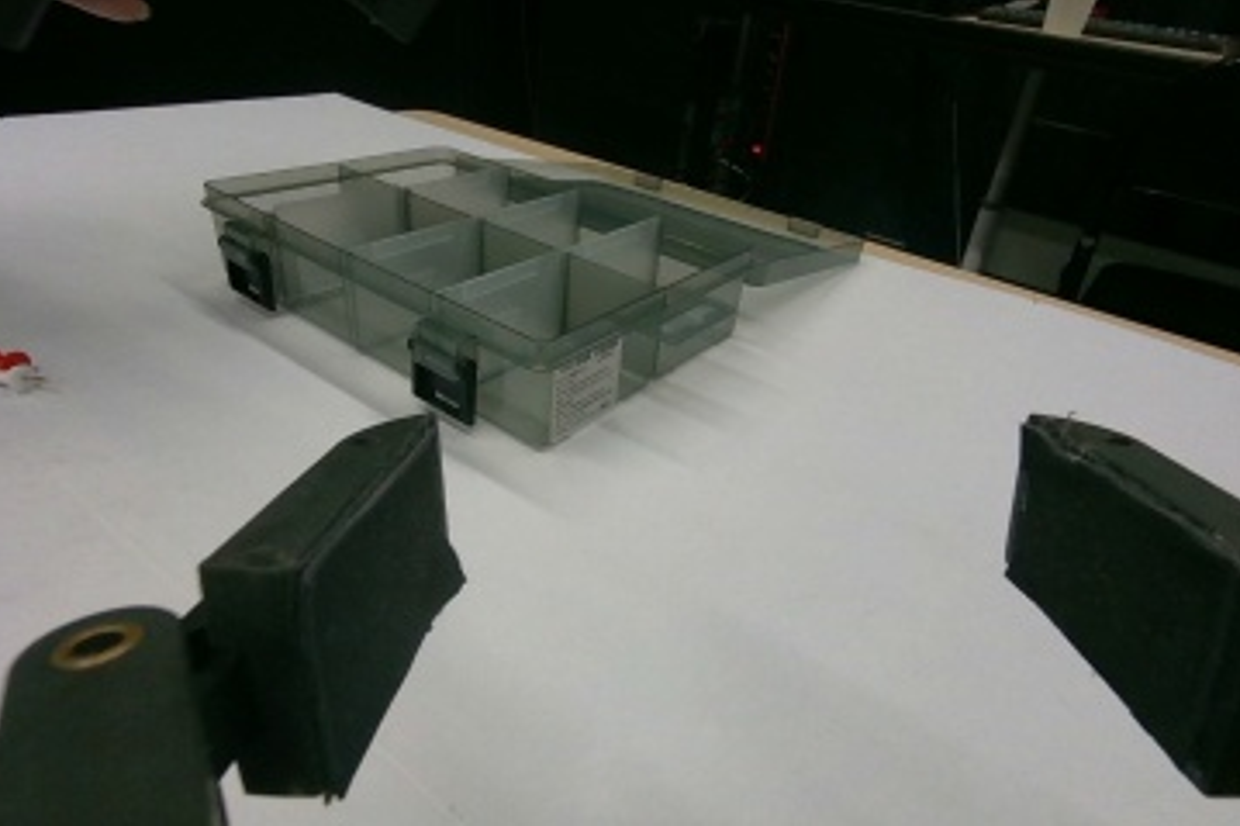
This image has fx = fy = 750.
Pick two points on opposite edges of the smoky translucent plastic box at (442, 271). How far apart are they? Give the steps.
True size ≈ 21.5 cm
Opposite edges: (206, 207), (713, 345)
Apparent size = √((713 - 206)² + (345 - 207)²) = 525 px
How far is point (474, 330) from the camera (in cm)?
23.6
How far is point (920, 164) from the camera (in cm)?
171.2
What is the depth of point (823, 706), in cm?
17.5
